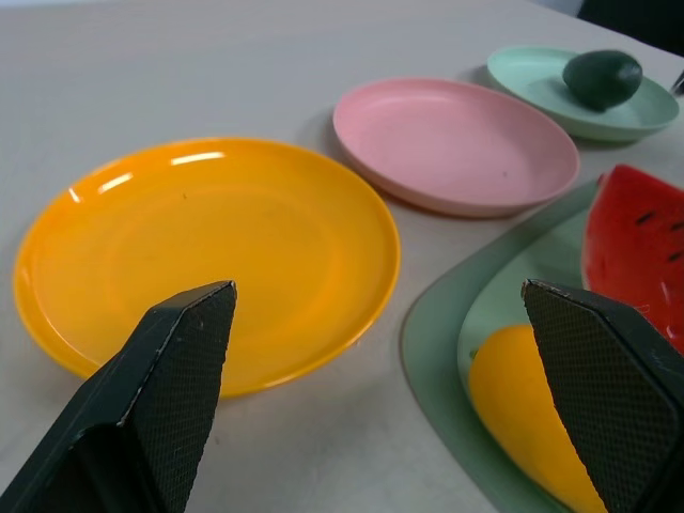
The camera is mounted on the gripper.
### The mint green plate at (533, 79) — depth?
Roughly 465 mm.

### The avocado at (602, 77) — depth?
Roughly 411 mm.

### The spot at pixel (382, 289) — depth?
Roughly 220 mm.

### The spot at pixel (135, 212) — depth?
Roughly 256 mm.

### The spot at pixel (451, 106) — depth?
Roughly 398 mm.

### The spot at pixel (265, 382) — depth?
Roughly 180 mm.

